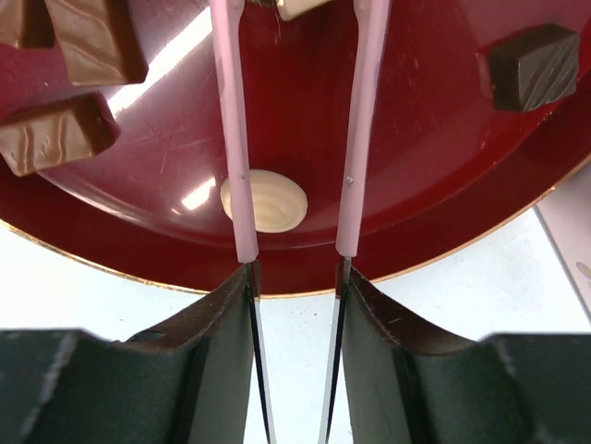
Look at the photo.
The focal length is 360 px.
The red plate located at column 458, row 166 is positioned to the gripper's right.
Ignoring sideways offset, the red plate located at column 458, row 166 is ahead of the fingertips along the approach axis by 5 cm.
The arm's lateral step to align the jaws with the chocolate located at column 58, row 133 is 8 cm left.
